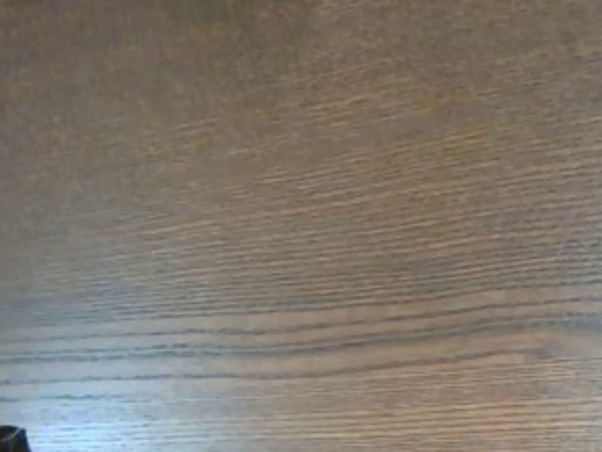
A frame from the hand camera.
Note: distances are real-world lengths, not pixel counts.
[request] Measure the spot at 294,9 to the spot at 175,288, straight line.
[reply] Somewhere around 12.4 cm.
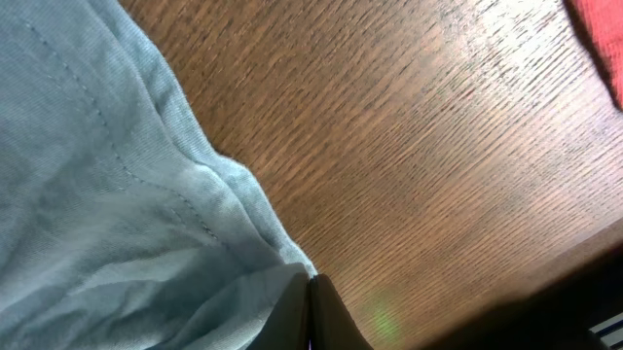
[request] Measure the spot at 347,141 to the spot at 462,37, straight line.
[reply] Somewhere around 4.1 cm.
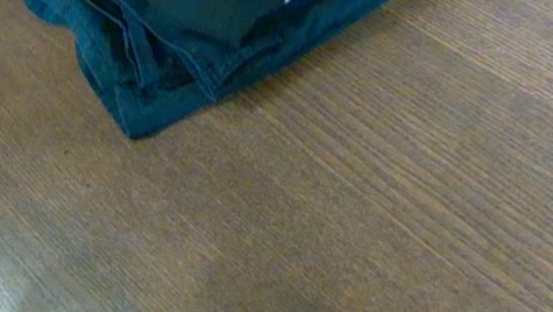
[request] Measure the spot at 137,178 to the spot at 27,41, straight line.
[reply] Somewhere around 14.4 cm.
